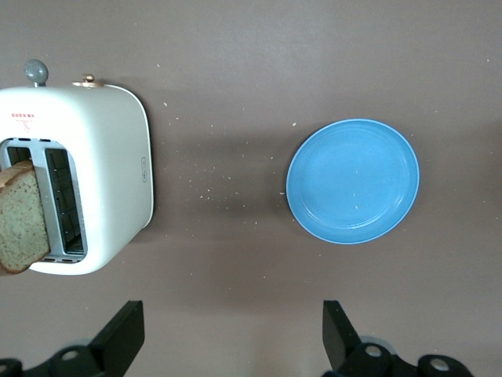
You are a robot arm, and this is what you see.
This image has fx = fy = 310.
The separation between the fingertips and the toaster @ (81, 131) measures 10.1 inches.
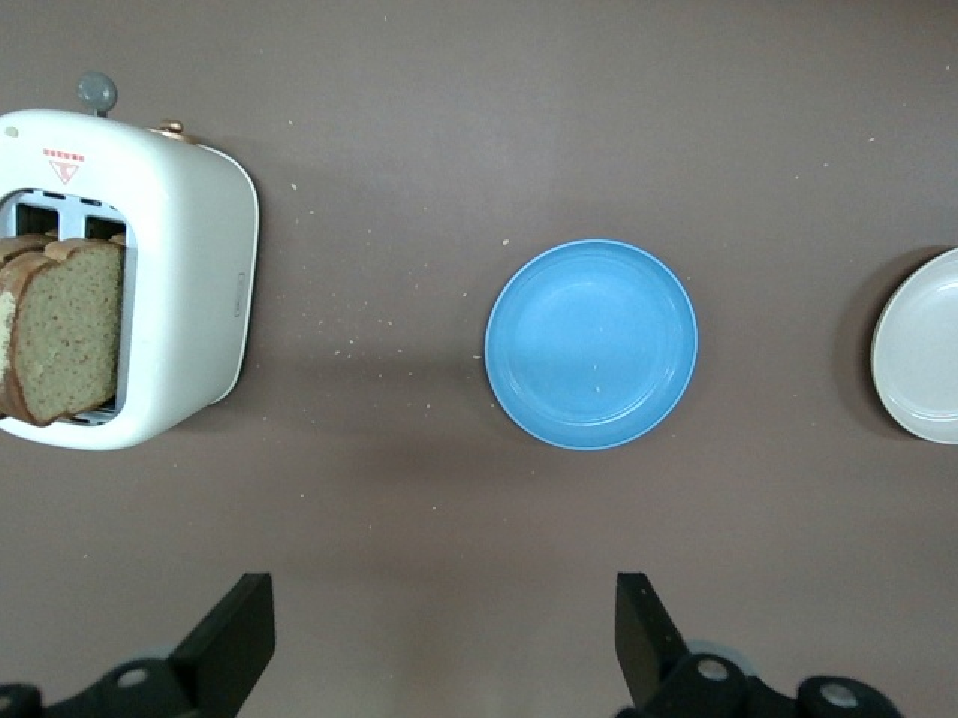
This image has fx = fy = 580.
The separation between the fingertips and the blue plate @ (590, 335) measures 16.2 inches.
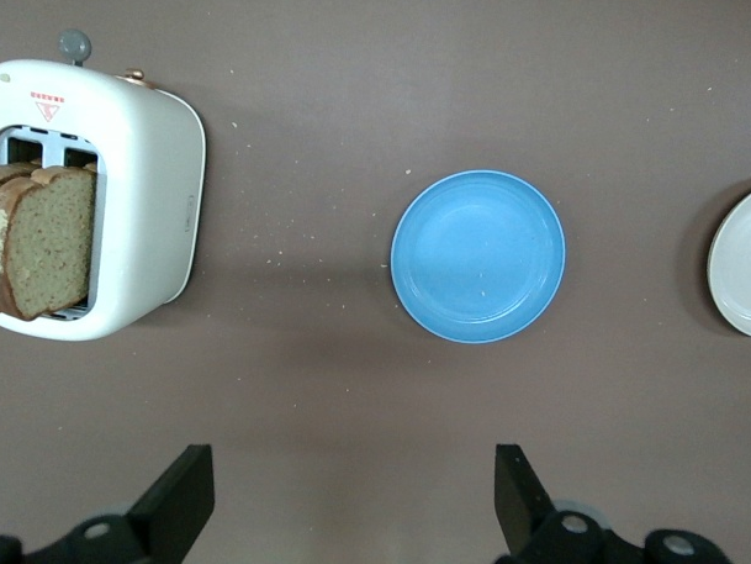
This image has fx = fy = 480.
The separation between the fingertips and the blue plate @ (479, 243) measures 16.3 inches.
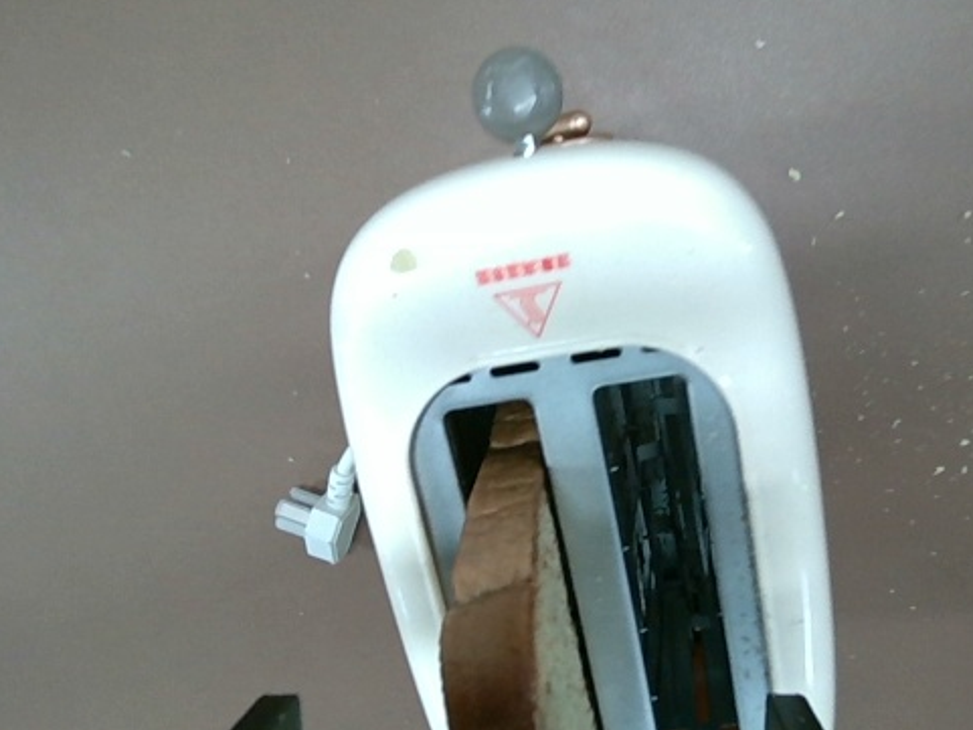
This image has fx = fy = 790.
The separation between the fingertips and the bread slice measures 0.3 inches.
